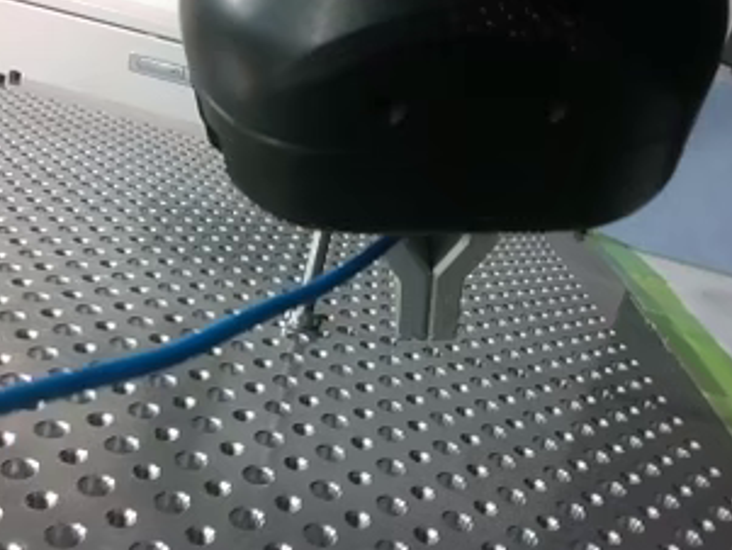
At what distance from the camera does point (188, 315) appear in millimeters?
302
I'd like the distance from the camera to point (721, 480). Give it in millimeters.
285
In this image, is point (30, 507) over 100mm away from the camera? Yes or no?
Yes
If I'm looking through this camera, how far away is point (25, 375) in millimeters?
233
